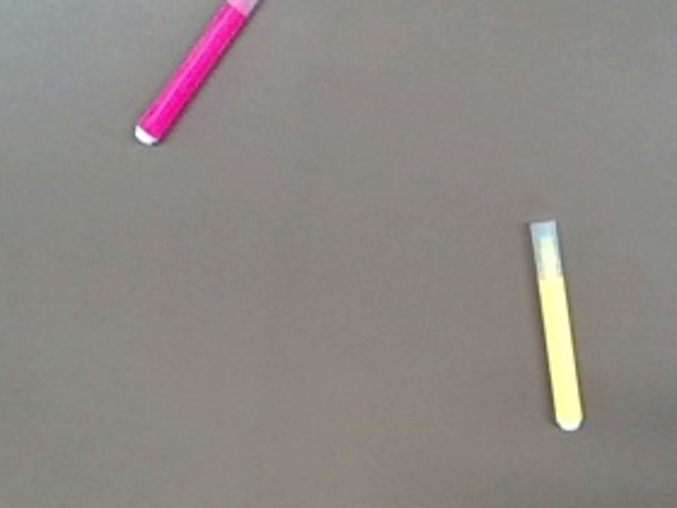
As the crow flies, the surface at column 545, row 494 to the surface at column 107, row 247 is 31.9 centimeters.
The z-distance from the camera to the surface at column 545, row 494 is 59.9 centimeters.
The surface at column 66, row 151 has a depth from the camera of 57.8 centimeters.
